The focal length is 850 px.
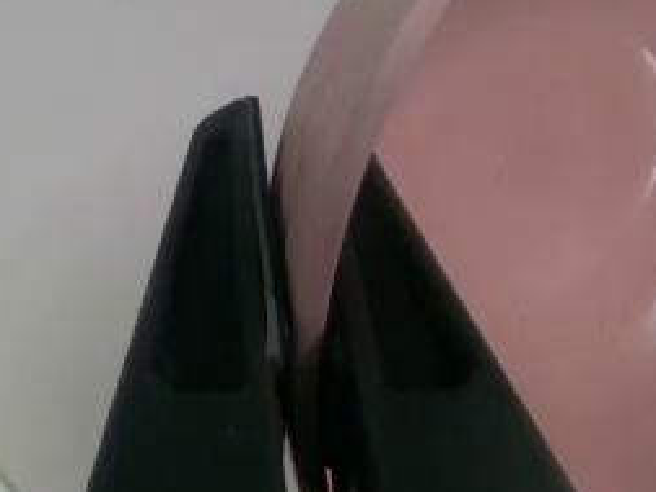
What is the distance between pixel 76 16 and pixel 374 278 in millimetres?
393

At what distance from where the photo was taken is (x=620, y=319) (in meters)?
0.168

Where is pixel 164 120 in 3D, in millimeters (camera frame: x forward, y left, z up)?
(409, 81, 62)

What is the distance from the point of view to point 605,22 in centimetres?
15.2

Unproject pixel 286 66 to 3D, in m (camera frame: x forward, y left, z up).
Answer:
(0.452, 0.023, 0.097)

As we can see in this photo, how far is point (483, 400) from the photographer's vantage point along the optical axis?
7.7cm

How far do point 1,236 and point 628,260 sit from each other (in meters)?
0.271

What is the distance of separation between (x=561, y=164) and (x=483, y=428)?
3.74 inches

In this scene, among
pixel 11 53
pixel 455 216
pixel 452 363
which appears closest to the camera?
pixel 452 363

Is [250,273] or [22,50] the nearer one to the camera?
[250,273]

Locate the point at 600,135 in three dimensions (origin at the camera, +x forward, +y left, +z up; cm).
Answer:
(16.1, -4.9, 2.0)

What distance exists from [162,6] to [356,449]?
41.8 centimetres

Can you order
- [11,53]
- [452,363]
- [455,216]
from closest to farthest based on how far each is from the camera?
1. [452,363]
2. [455,216]
3. [11,53]

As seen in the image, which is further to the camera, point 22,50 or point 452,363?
point 22,50

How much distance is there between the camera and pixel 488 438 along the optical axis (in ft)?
0.241

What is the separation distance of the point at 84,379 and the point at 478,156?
22.7 centimetres

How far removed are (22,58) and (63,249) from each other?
11.7 centimetres

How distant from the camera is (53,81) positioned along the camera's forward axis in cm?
40.7

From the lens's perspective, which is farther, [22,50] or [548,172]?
[22,50]

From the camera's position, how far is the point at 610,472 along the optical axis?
162mm

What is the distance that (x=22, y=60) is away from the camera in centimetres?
40.9

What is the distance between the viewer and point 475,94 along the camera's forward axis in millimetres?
149

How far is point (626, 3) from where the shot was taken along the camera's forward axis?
0.495 feet
